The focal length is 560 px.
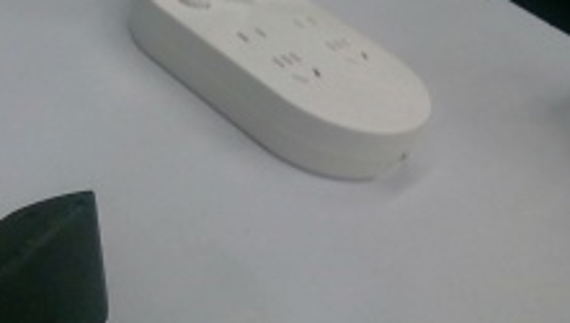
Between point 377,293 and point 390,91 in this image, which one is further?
point 390,91

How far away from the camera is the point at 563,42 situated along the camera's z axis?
1.746 ft

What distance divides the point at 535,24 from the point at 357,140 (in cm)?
39.5

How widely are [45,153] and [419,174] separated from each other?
0.578 feet

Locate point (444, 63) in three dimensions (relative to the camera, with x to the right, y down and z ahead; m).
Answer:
(0.120, -0.073, 0.413)

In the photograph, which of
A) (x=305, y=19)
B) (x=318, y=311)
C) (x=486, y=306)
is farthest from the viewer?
(x=305, y=19)

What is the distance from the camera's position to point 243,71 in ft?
0.844

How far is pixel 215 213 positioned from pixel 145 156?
0.040 m

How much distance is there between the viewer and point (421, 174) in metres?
0.290

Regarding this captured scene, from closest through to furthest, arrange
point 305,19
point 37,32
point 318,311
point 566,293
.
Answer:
point 318,311 < point 566,293 < point 37,32 < point 305,19

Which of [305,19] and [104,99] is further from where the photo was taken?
[305,19]

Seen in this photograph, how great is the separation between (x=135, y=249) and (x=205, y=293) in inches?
1.17

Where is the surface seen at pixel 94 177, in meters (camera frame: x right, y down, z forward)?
(-0.074, 0.006, 0.223)

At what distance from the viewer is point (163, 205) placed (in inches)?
8.72

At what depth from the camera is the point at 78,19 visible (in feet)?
1.006

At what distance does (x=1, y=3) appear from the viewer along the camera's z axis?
11.72 inches

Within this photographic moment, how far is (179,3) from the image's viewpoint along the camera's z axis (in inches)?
11.26

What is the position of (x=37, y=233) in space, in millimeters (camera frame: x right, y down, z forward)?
(-32, 9, 74)

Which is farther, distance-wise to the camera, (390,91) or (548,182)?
(548,182)

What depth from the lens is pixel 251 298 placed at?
19.9 cm

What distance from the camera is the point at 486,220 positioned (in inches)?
10.83

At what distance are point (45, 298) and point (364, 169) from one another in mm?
201

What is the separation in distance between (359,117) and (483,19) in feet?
1.058
